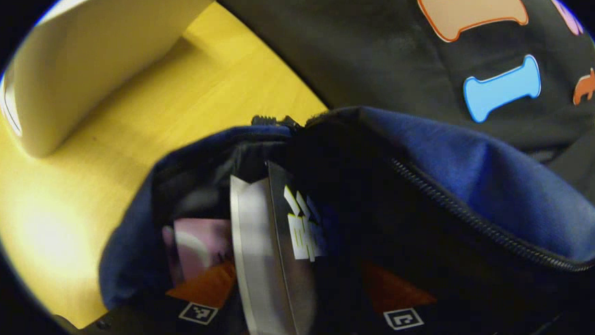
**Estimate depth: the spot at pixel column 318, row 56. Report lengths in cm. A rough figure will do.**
about 39 centimetres

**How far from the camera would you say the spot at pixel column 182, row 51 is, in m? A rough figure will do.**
about 0.21 metres

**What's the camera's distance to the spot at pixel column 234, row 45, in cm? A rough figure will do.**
about 30 centimetres

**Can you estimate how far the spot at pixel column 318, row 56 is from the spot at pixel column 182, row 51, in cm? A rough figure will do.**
about 27 centimetres

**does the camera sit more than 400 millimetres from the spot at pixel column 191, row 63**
no

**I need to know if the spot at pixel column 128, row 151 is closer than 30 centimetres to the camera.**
yes

